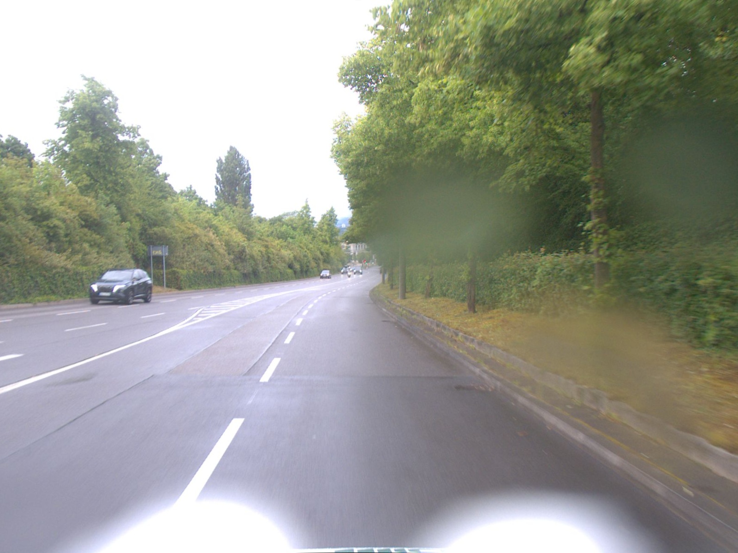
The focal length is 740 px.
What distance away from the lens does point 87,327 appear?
21.3 m

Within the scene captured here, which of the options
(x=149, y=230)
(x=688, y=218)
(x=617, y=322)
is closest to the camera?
(x=617, y=322)

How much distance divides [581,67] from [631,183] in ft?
44.0

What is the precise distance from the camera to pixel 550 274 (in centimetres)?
1474

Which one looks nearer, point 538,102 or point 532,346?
point 538,102

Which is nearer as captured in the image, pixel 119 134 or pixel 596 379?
pixel 596 379

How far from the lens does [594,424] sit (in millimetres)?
7254

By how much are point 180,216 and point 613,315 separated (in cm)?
5639

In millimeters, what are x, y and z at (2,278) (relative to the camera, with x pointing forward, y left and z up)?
(29966, 14893, -63)

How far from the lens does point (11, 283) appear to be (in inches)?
1205

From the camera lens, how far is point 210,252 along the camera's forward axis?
220ft

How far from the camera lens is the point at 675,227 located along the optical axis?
1790 cm

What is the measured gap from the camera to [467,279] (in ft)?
67.6

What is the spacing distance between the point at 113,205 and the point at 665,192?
133ft

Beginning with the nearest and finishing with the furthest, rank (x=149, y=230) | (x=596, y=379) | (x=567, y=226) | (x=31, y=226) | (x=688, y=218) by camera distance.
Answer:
(x=596, y=379), (x=688, y=218), (x=567, y=226), (x=31, y=226), (x=149, y=230)

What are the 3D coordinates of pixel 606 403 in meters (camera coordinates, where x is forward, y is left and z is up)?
(7.64, -2.42, -1.24)

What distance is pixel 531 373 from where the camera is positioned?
10403 millimetres

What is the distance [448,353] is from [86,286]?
28.4 meters

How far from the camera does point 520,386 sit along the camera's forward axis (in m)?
9.67

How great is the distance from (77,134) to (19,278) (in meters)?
21.4

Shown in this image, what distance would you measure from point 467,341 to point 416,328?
5172mm

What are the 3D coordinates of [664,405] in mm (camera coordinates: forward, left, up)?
(6859, -2702, -1128)

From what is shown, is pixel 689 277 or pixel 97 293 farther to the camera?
pixel 97 293
